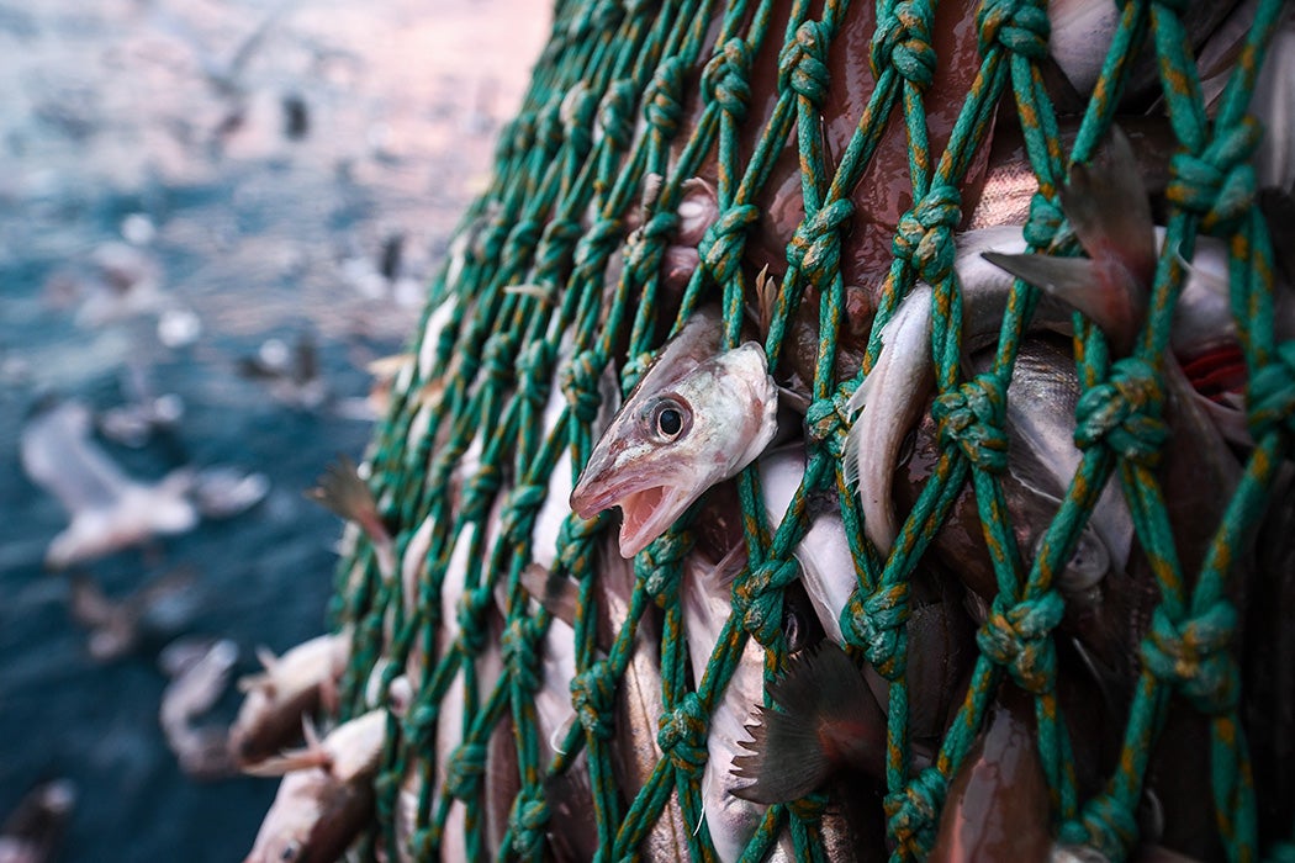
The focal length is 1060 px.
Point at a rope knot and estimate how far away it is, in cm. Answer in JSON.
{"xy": [1195, 655], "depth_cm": 38.6}
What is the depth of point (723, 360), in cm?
51.2
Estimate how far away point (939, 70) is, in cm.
48.1
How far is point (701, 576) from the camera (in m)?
0.534
